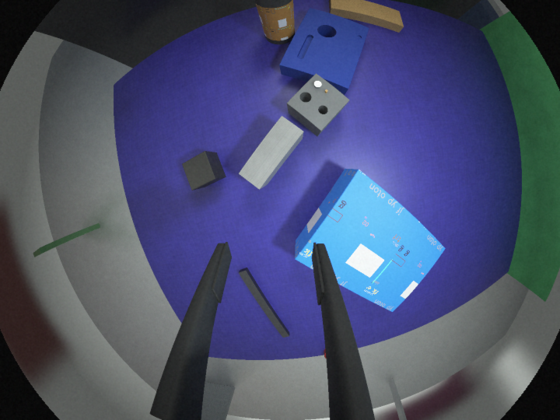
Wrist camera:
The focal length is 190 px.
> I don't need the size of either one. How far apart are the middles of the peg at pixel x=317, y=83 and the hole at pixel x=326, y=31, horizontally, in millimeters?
146
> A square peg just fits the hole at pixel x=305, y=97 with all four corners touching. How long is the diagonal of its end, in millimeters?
19
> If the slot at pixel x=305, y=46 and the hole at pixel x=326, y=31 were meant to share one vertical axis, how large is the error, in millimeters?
63
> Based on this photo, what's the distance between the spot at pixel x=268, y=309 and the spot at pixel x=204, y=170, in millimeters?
342
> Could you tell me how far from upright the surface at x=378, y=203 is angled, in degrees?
90
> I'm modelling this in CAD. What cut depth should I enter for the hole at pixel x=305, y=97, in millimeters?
23
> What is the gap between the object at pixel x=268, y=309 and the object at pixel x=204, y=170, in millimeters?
195
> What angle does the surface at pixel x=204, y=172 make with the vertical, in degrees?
90
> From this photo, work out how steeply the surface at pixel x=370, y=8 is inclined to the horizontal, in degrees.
0
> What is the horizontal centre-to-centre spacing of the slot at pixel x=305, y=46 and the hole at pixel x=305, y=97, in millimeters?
120
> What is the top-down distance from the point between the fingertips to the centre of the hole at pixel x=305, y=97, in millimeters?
180
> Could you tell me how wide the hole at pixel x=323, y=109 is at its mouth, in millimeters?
16
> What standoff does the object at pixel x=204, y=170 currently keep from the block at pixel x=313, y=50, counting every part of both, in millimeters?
204
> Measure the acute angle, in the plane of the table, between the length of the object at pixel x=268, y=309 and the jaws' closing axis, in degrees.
65
